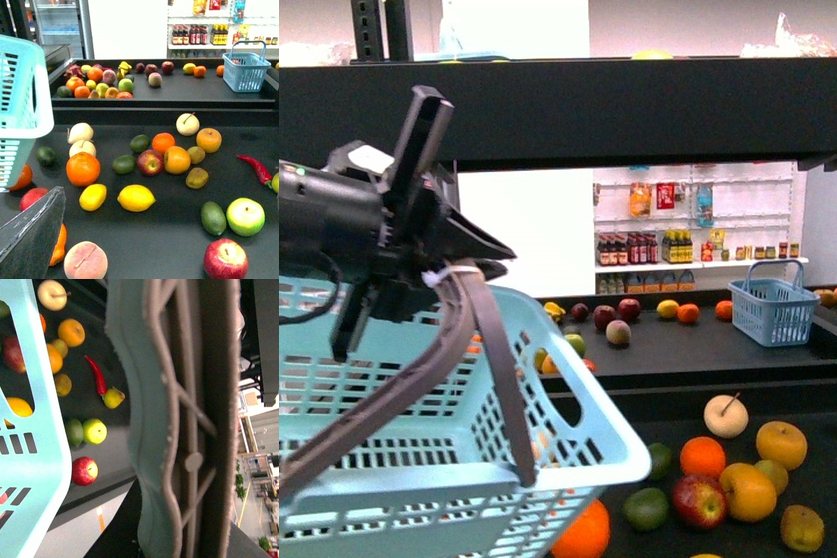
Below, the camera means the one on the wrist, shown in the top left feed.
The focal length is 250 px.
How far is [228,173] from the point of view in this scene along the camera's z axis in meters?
0.756

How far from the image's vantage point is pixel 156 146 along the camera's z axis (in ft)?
2.696

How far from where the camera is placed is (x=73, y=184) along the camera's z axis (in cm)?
71.6

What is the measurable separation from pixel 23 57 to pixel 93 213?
1.329ft

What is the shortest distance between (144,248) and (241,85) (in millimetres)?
1087

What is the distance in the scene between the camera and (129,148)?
89.7cm

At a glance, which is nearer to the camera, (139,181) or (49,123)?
(49,123)

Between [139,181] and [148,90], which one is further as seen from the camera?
[148,90]

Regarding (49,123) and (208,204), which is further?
(208,204)

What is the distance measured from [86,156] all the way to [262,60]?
121.9cm

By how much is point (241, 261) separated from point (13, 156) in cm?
45.2

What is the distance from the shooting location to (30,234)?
77 millimetres

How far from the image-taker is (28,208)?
8.3 centimetres

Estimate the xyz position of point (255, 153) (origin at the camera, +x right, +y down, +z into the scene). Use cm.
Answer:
(40.3, 4.8, 83.9)

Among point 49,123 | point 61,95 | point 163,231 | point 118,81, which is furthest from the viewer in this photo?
point 118,81

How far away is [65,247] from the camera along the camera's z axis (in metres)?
0.561

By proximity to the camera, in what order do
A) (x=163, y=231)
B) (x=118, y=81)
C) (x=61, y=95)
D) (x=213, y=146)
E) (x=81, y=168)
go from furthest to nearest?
(x=118, y=81) → (x=61, y=95) → (x=213, y=146) → (x=81, y=168) → (x=163, y=231)

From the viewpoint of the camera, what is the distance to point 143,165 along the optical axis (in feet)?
2.424

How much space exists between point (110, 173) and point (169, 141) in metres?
0.218

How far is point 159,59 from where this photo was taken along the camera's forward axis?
1767 millimetres

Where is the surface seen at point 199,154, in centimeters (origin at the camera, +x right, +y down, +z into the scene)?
(19.5, 5.0, 79.4)

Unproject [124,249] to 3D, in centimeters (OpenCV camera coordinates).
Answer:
(-3.3, 24.6, 55.2)

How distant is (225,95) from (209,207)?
2.737 feet
